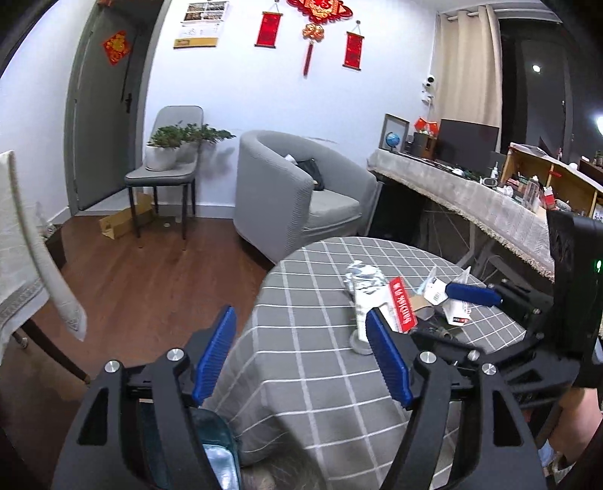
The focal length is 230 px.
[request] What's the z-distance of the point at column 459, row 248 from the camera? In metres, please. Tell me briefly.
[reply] From the viewpoint of this photo, the point at column 459, row 248 is 1.33 m away.
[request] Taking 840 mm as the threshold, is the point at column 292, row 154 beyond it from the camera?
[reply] yes
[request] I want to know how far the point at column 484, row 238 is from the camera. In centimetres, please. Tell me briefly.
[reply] From the lens, the point at column 484, row 238 is about 100 cm away.
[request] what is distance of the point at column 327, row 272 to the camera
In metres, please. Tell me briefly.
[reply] The camera is separated from the point at column 327, row 272 by 0.34 m.
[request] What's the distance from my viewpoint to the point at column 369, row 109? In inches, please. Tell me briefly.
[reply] The depth of the point at column 369, row 109 is 57 in.
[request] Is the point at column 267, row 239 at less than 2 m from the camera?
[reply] yes
